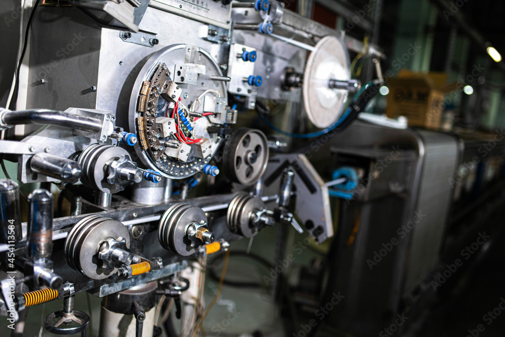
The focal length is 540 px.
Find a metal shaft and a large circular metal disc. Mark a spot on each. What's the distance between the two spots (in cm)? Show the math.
Metal shaft: pixel (40, 224), depth ≈ 101.5 cm
Large circular metal disc: pixel (192, 93), depth ≈ 134.0 cm
Gap in the image plane ≈ 38.3 cm
Depth gap = 134.0 − 101.5 = 32.5 cm
Straight-line distance = √(gap in the image plane² + depth gap²) = √(38.3² + 32.5²) = 50.2 cm
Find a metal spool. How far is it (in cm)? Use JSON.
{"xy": [320, 79], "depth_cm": 169.2}
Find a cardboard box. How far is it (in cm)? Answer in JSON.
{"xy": [418, 97], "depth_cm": 324.6}
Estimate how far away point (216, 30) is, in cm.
139.7
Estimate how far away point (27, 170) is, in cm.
111.9
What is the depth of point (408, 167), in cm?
241.5
